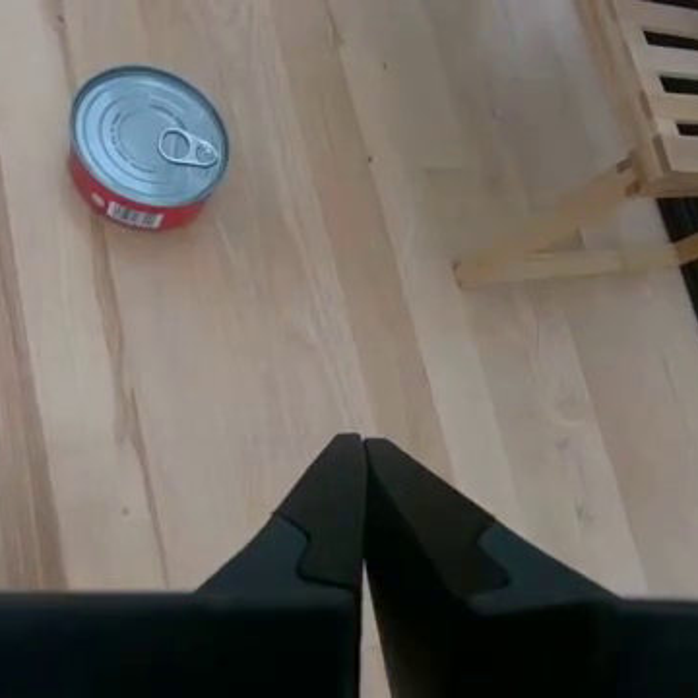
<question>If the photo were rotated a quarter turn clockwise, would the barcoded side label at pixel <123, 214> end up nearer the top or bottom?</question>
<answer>Top</answer>
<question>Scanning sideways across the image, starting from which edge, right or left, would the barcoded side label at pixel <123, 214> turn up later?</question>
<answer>Right</answer>
